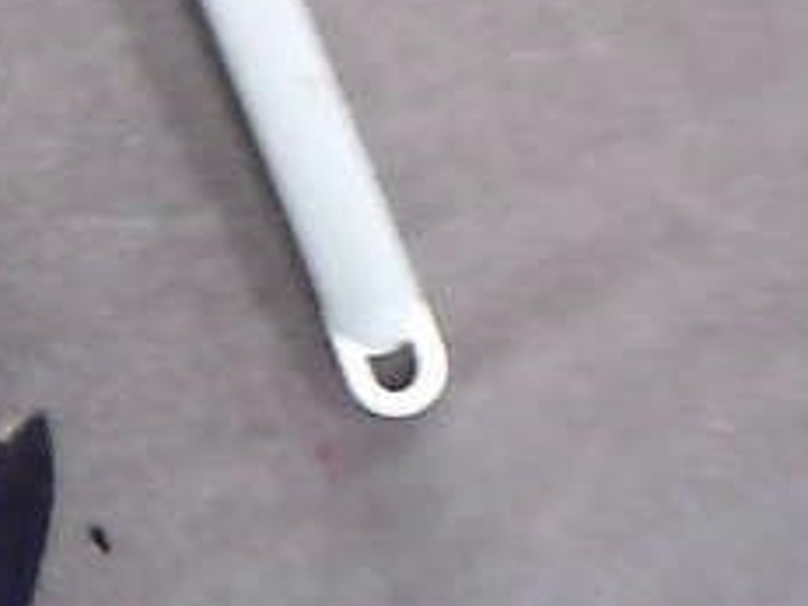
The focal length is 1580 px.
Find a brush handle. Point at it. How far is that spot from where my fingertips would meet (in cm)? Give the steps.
Where the fingertips would meet: at (591, 470), depth ~ 13.3 cm
Brush handle: at (376, 313), depth ~ 31.1 cm
Ahead = object depth - fingertip depth = 31.1 - 13.3 = 17.8 cm
Right of the fingertips ~ -4.3 cm
Down from the fingertips ~ 0.5 cm
Straight-line distance = sqrt(ahead**2 + right**2 + down**2) = sqrt(17.8**2 + (-4.3)**2 + 0.5**2) = 18.3 cm
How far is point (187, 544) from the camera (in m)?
0.29
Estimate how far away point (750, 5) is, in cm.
39.5
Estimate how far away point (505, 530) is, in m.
0.31
